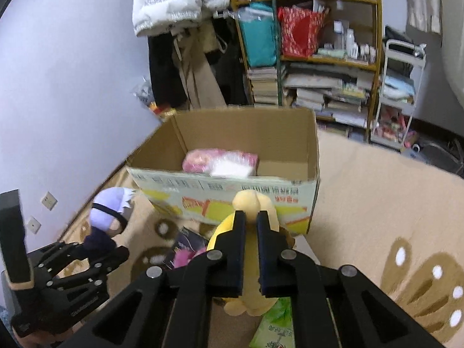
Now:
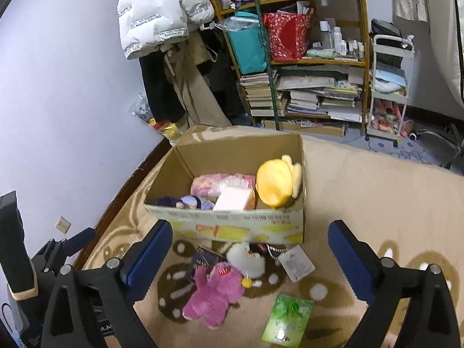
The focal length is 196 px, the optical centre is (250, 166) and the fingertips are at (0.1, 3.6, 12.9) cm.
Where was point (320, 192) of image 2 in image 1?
[326, 183]
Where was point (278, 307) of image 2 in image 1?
[274, 308]
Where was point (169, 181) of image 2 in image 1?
[160, 150]
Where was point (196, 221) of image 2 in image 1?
[183, 192]
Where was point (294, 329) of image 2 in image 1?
[291, 336]
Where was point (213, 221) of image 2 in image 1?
[203, 193]
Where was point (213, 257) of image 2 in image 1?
[199, 241]
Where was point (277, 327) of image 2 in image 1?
[270, 332]
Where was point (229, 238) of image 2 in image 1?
[220, 219]
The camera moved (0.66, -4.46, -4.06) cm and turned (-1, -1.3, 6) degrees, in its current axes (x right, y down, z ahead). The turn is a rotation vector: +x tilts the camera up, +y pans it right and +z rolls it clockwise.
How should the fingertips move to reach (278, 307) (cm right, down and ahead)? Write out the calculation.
In image 1: (274, 308)
Lens distortion: large, but it has little effect on this depth
Corrected for the turn = (274, 308) rotated by (1, 1.3, -6) degrees = (293, 300)
Shift in x = 293 − 278 = 15 px
Pixels from centre = 293 − 250 = 43 px
Depth = (focal length × move right − pixels from centre × move ahead) / shift = (196 × 0.66 − 43 × (-4.06)) / 15 = (129.36 − (-174.58)) / 15 = 303.94 / 15 = 20.3 cm
Right of the camera ≈ 3.6 cm
Down from the camera ≈ 18.2 cm
From the fingertips = (right, down, depth) − fingertips = (3.6, 18.2, 20.3) − (0.1, 3.6, 12.9) = (3.5, 14.6, 7.4) cm
Would the fingertips close on that exact spot? no
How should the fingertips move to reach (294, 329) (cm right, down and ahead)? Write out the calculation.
In image 1: (291, 336)
Lens distortion: too large to triangulate
Depth ≈ 18.5 cm
Right of the camera ≈ 5.7 cm
Down from the camera ≈ 21.3 cm
From the fingertips = (right, down, depth) − fingertips = (5.7, 21.3, 18.5) − (0.1, 3.6, 12.9) = (5.6, 17.7, 5.6) cm
Would the fingertips close on that exact spot? no
